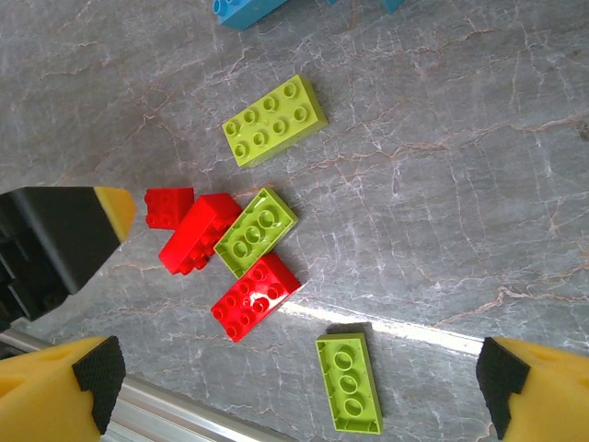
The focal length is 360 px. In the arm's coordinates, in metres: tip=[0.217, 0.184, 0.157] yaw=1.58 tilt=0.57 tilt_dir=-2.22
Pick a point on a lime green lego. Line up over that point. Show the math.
Lime green lego: pixel (344, 359)
Going straight down, the gripper lands at: (405, 251)
Offset right in the image ~ -0.035 m
Offset up in the image ~ -0.075 m
Image right, in the arm's axes = (cos(yaw), sin(yaw)) = (cos(1.58), sin(1.58)) = (-0.009, 1.000)
Image up, in the arm's axes = (-sin(yaw), cos(yaw)) = (-1.000, -0.009)
Move = offset right * image right + offset up * image up = -0.035 * (-0.009, 1.000) + (-0.075) * (-1.000, -0.009) = (0.075, -0.034) m
Target = tip + move = (0.217, 0.184) + (0.075, -0.034) = (0.292, 0.150) m
Distance to move = sqrt(0.075**2 + (-0.034)**2) = 0.082 m
Lined up to begin with (within 0.02 m)? 0.082 >= 0.02, so no
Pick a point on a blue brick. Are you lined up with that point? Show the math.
Blue brick: pixel (237, 14)
Going straight down, the gripper lands at: (405, 251)
Offset right in the image ~ -0.102 m
Offset up in the image ~ 0.148 m
Image right, in the arm's axes = (cos(yaw), sin(yaw)) = (cos(1.58), sin(1.58)) = (-0.009, 1.000)
Image up, in the arm's axes = (-sin(yaw), cos(yaw)) = (-1.000, -0.009)
Move = offset right * image right + offset up * image up = -0.102 * (-0.009, 1.000) + 0.148 * (-1.000, -0.009) = (-0.147, -0.103) m
Target = tip + move = (0.217, 0.184) + (-0.147, -0.103) = (0.070, 0.081) m
Distance to move = sqrt((-0.147)**2 + (-0.103)**2) = 0.179 m
Lined up (within 0.02 m)? 0.179 >= 0.02, so no
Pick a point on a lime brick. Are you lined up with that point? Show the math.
Lime brick: pixel (267, 220)
Going straight down, the gripper lands at: (405, 251)
Offset right in the image ~ -0.092 m
Offset up in the image ~ 0.015 m
Image right, in the arm's axes = (cos(yaw), sin(yaw)) = (cos(1.58), sin(1.58)) = (-0.009, 1.000)
Image up, in the arm's axes = (-sin(yaw), cos(yaw)) = (-1.000, -0.009)
Move = offset right * image right + offset up * image up = -0.092 * (-0.009, 1.000) + 0.015 * (-1.000, -0.009) = (-0.014, -0.092) m
Target = tip + move = (0.217, 0.184) + (-0.014, -0.092) = (0.203, 0.092) m
Distance to move = sqrt((-0.014)**2 + (-0.092)**2) = 0.093 m
Lined up (within 0.02 m)? 0.093 >= 0.02, so no
